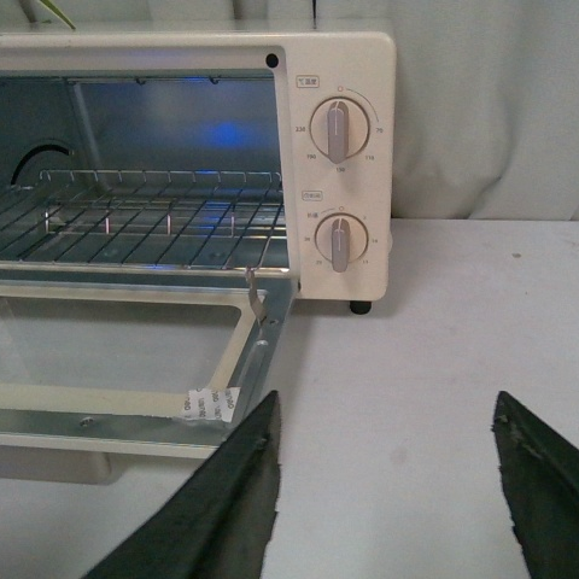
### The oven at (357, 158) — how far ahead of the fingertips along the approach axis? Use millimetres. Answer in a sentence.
Projected onto the approach axis, the distance from the fingertips to the oven at (357, 158) comes to 225 mm.

